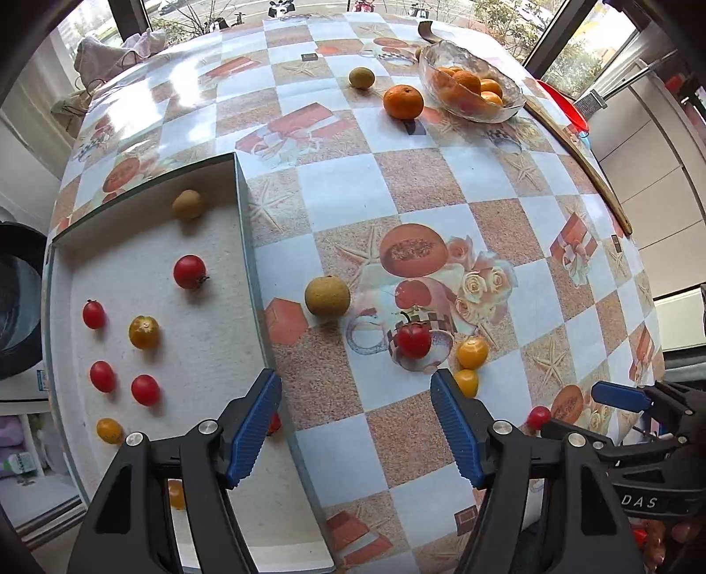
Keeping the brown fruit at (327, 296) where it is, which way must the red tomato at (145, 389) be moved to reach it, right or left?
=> right
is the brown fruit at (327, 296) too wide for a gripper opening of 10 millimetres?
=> yes
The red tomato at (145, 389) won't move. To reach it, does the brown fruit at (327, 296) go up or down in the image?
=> down
